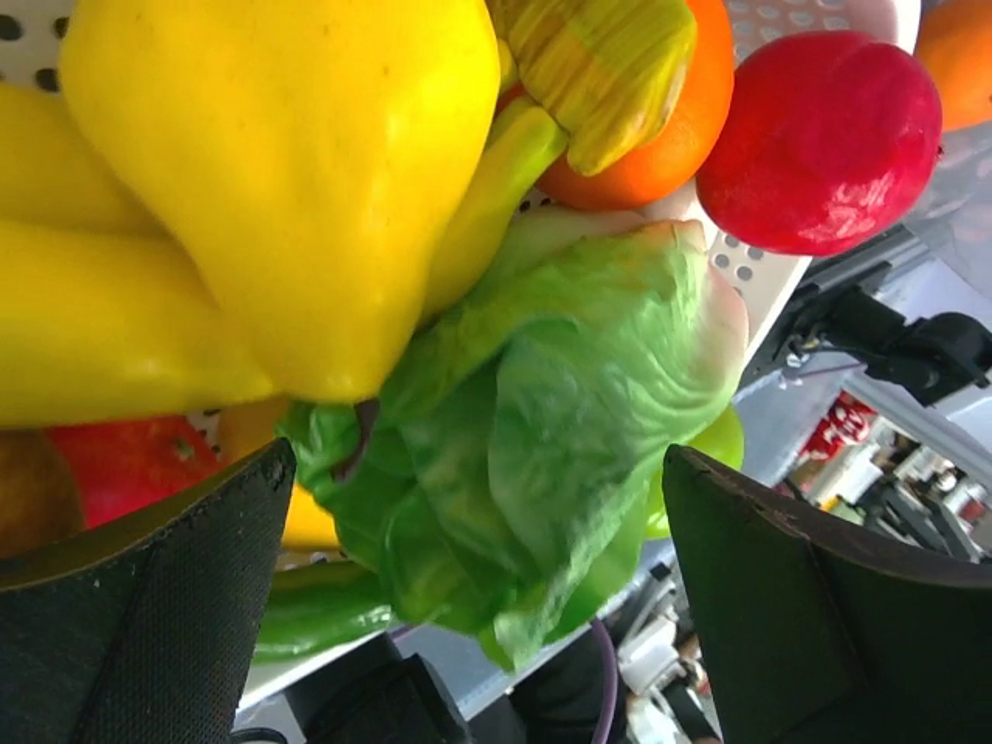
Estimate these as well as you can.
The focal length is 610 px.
### How far is it, along the gripper's heading, from the fingertips to the orange @ <955, 31>?
Options: 22.2 inches | 43.2 inches | 5.9 inches | 11.5 inches
11.5 inches

### How far are the tips of the gripper jaws from the red fruit @ <825, 154>?
Options: 2.8 inches | 5.4 inches
5.4 inches

